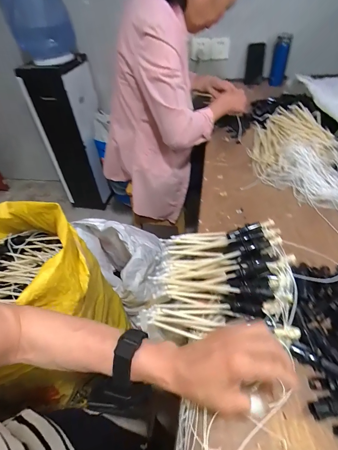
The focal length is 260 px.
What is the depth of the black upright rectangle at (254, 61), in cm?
123.6
